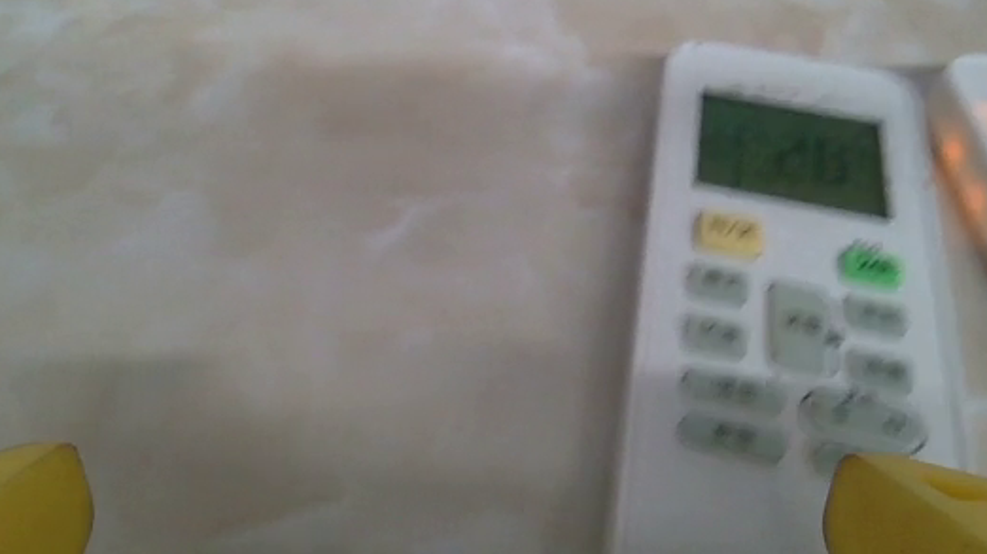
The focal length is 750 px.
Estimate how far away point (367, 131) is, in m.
0.174
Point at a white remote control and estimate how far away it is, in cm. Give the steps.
Location: (796, 343)
Edges: (635, 350), (961, 388)
Size in pixels = √((961 - 635)² + (388 - 350)²) = 328 px
True size ≈ 5.4 cm
Distance from the camera = focal length · true size / size in pixels = 750 · 5.4 / 328 = 12.3 cm
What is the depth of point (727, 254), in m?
0.137
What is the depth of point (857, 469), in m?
0.088
